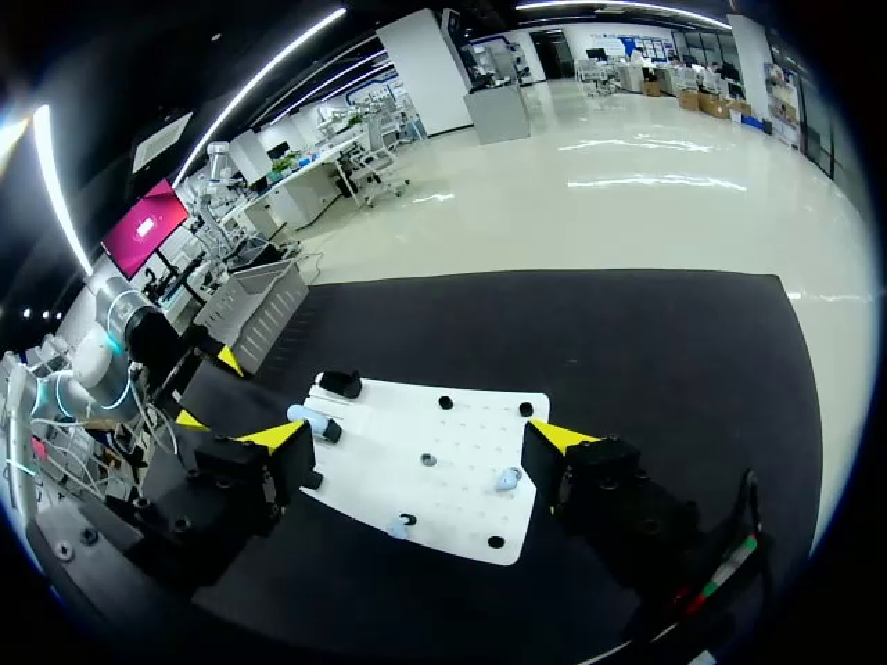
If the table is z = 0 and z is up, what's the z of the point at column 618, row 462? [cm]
approx. 17.0 cm
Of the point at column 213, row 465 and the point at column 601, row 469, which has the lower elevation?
the point at column 601, row 469
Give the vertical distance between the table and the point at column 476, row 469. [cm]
approx. 0.0 cm
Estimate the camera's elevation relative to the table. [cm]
approx. 25.7 cm
